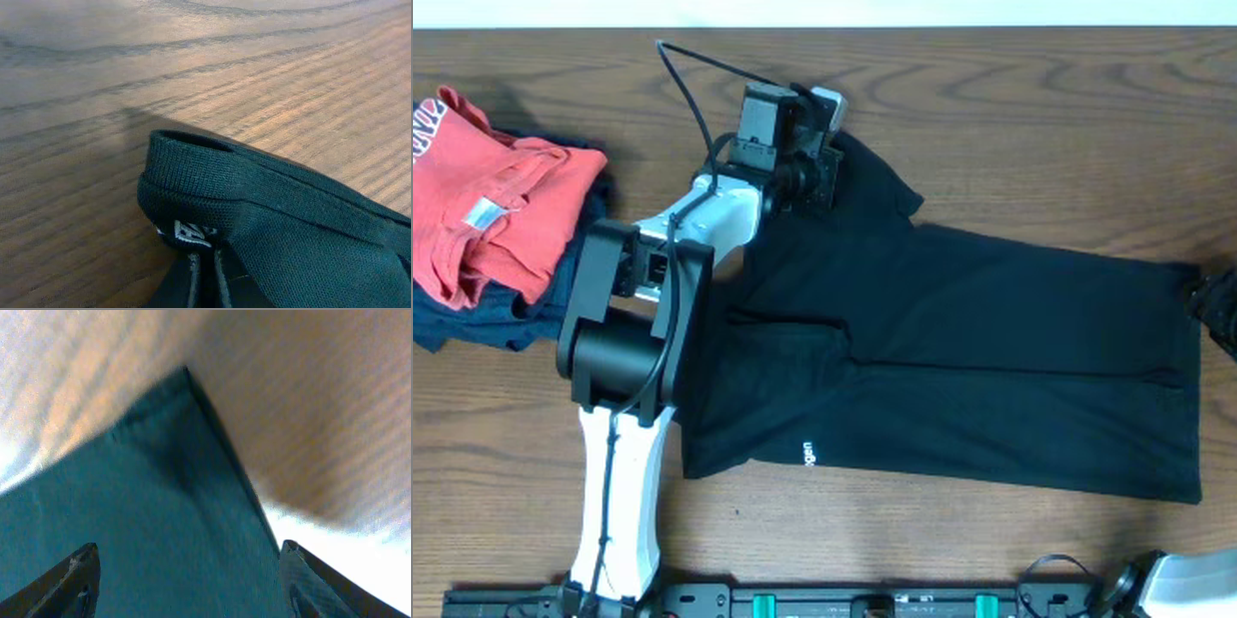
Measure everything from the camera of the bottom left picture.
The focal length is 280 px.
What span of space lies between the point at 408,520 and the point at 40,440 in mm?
199

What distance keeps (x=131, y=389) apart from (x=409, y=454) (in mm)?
129

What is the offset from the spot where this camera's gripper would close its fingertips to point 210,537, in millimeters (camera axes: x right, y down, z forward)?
(9, 2, 46)

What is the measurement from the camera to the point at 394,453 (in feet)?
0.368

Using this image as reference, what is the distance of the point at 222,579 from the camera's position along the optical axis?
141mm

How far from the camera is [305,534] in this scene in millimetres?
126

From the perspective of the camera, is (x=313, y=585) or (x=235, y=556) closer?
(x=313, y=585)

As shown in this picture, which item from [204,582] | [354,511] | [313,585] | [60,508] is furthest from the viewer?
[60,508]

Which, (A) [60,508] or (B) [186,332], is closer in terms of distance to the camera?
(B) [186,332]

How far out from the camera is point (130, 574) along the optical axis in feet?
0.524

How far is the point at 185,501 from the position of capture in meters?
0.143

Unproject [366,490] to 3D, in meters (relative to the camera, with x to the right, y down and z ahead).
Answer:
(0.065, 0.011, 0.117)

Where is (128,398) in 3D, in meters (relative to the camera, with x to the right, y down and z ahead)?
(-0.042, -0.036, 0.148)

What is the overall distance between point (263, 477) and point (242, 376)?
4.7 cm

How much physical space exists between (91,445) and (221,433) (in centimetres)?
7.9

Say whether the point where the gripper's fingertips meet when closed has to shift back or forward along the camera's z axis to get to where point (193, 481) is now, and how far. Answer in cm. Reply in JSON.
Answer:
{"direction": "forward", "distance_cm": 4.6}

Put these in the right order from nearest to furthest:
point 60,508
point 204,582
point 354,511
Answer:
point 354,511, point 204,582, point 60,508

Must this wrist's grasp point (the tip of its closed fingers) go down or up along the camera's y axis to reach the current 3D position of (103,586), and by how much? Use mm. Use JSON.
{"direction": "down", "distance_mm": 42}

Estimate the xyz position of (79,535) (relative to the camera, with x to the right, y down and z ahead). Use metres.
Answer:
(-0.080, 0.045, 0.170)

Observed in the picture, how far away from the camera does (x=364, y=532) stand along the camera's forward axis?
0.118 m

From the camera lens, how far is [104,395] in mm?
153

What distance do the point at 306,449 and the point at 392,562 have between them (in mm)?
56

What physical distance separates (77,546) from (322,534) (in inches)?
5.59

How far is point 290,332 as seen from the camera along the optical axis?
0.391 ft

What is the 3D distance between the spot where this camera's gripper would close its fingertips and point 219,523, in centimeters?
4.6

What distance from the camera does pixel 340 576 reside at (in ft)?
0.232

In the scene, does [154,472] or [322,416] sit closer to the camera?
[322,416]
